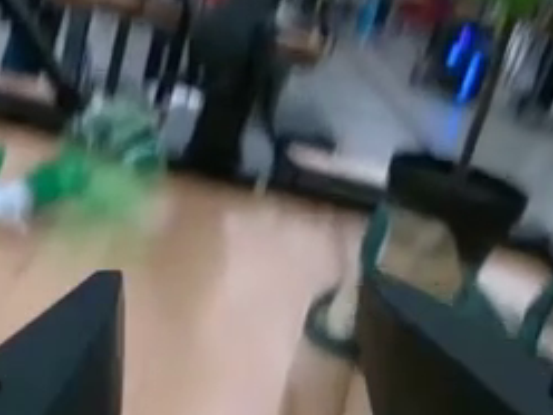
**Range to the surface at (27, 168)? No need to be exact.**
64cm.

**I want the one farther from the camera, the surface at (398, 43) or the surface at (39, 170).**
The surface at (398, 43).

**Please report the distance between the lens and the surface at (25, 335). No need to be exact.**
8cm.

